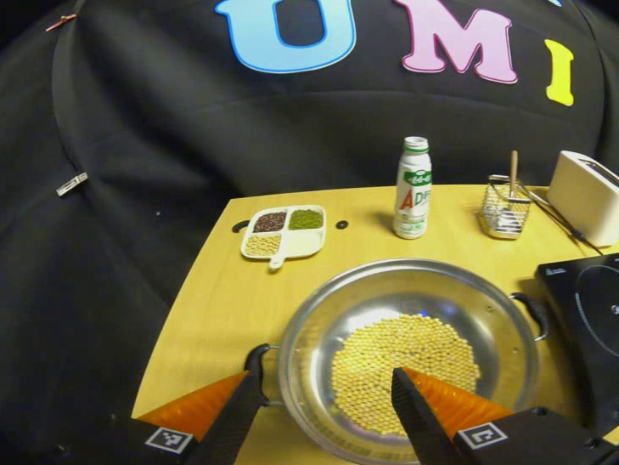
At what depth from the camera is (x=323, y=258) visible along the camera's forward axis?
1.567 ft

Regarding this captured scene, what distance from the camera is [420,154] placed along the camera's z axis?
15.55 inches

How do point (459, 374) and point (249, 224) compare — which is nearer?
point (459, 374)

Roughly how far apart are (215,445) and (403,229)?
0.481 metres

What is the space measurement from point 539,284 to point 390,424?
0.318 m

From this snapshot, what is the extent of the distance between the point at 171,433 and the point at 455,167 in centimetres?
83.5

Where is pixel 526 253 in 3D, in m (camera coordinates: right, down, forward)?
(0.412, 0.036, 0.398)

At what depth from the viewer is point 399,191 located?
0.449m

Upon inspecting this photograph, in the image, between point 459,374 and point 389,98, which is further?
point 389,98

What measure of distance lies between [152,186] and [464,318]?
0.797 m

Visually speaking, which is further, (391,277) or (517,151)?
(517,151)

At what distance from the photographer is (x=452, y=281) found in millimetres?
310

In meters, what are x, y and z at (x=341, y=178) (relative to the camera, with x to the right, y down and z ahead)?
(0.086, -0.165, 0.718)

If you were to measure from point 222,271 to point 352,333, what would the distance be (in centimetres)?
27.6

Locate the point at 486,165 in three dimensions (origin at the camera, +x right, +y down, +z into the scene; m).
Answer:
(0.528, -0.242, 0.676)

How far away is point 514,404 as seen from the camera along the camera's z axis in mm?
163

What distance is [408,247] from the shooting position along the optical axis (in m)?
0.470

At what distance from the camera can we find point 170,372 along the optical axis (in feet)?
0.988

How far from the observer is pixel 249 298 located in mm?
416

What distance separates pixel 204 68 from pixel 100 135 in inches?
13.87

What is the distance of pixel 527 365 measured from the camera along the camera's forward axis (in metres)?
0.189

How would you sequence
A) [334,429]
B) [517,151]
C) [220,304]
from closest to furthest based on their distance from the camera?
[334,429] < [220,304] < [517,151]

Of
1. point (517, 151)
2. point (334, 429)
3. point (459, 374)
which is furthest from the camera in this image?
point (517, 151)
